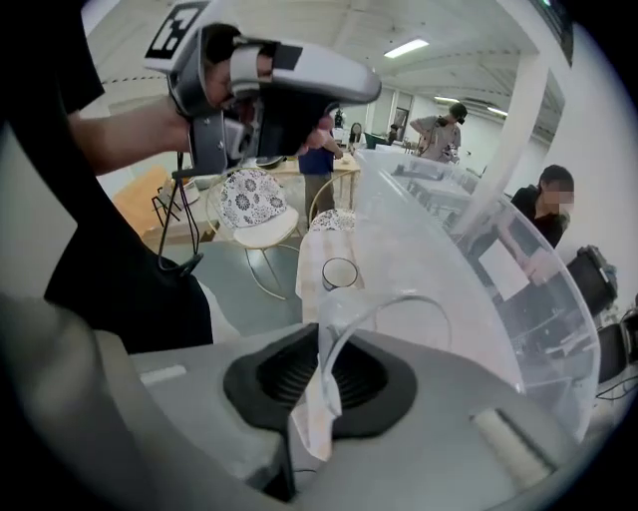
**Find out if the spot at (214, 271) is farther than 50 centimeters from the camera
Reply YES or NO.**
YES

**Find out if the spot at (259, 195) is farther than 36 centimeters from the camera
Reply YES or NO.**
YES

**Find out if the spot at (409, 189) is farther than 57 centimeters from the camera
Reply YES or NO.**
NO

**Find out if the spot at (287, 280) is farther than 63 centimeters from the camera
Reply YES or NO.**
YES

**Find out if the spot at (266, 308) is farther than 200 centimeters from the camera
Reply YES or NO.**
NO

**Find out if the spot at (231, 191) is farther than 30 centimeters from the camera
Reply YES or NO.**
YES

